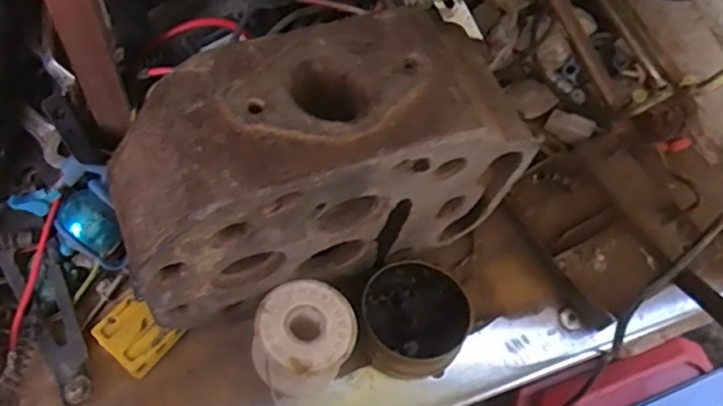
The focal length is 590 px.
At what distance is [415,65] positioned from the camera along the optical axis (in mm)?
274

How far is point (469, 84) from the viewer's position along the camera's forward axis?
29.5cm

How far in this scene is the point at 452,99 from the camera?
27.0 cm

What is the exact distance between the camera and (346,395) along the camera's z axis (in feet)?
1.170

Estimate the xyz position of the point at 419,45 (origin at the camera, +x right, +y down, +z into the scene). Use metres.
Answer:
(0.025, -0.071, 0.283)

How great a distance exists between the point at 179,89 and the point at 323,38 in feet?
0.228

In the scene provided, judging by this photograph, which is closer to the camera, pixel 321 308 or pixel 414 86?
pixel 414 86

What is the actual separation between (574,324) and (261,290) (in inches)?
8.35

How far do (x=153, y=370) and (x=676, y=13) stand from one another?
1.365ft

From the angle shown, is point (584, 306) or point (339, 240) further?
point (584, 306)

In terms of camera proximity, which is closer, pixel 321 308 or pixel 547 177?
pixel 321 308

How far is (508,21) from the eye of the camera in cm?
44.6

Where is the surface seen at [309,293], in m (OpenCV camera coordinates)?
(-0.029, 0.051, 0.329)

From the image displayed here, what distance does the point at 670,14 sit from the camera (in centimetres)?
44.7

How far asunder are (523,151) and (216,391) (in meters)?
0.215

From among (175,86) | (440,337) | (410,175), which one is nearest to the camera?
(175,86)

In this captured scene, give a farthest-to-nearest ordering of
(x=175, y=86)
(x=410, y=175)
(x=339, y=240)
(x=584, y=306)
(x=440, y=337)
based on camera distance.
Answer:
(x=584, y=306), (x=440, y=337), (x=339, y=240), (x=410, y=175), (x=175, y=86)

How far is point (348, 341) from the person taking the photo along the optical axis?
32.0cm

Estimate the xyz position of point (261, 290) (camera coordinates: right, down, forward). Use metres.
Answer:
(-0.056, 0.049, 0.325)

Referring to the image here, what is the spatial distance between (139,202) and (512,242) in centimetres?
26.4

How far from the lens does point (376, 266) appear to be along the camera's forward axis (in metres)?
0.363

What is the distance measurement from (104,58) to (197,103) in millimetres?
105

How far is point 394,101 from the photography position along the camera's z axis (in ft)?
0.863
